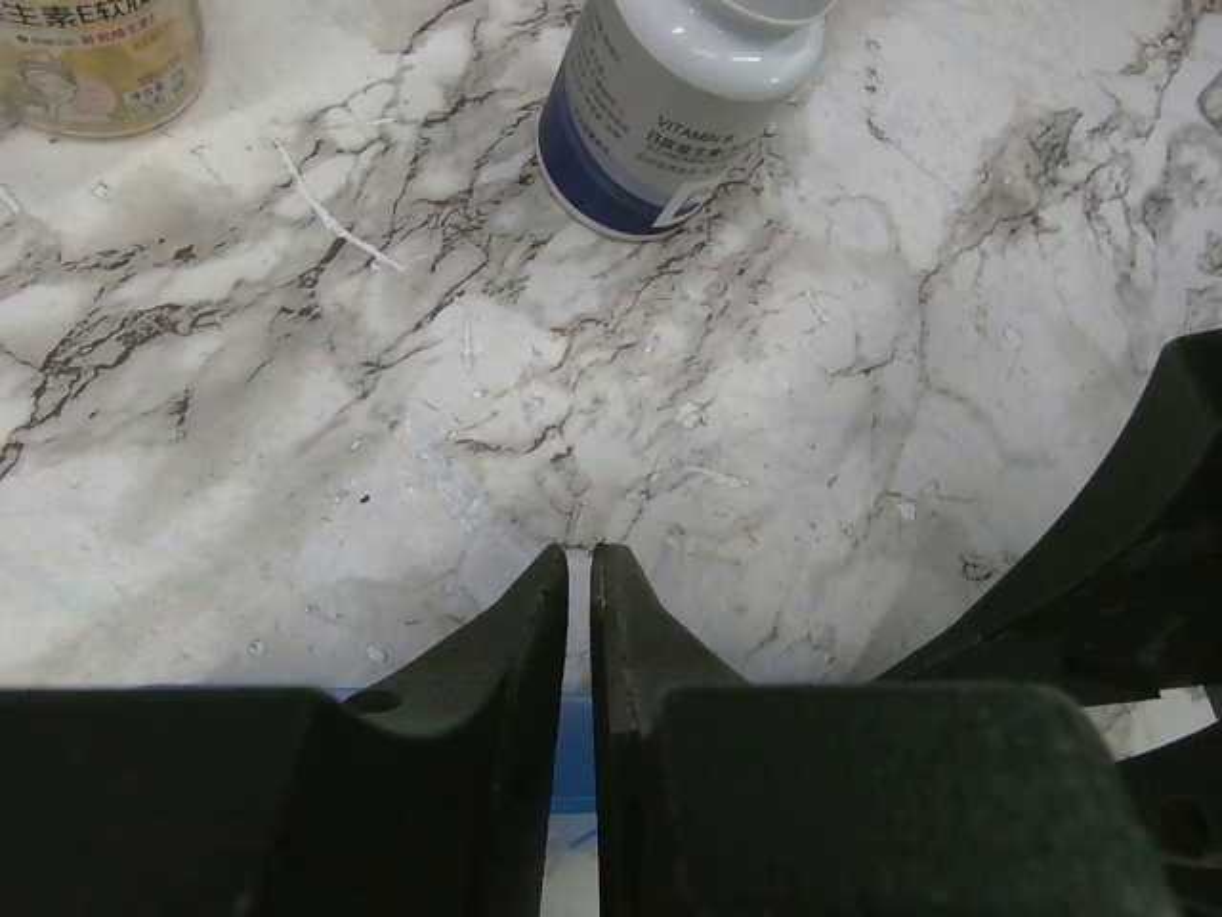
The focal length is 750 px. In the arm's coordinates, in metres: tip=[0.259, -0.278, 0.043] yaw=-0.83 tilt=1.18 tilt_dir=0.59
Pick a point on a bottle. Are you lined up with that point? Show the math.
Bottle: at (669, 86)
Going straight down, the gripper lands at: (541, 581)
Gap right in the picture ≈ 0.009 m
Gap up in the picture ≈ 0.093 m
Picture right, in the arm's axes = (cos(yaw), sin(yaw)) = (cos(-0.83), sin(-0.83)) = (0.675, -0.738)
Picture up, in the arm's axes = (-sin(yaw), cos(yaw)) = (0.738, 0.675)
Move = gap right × picture right + gap up × picture up = 0.009 × (0.675, -0.738) + 0.093 × (0.738, 0.675) = (0.075, 0.056) m
Target = tip + move = (0.259, -0.278) + (0.075, 0.056) = (0.334, -0.222) m
Distance to move = √(0.075² + 0.056²) = 0.094 m
Lined up (within 0.02 m)? 0.094 ≥ 0.02, so no
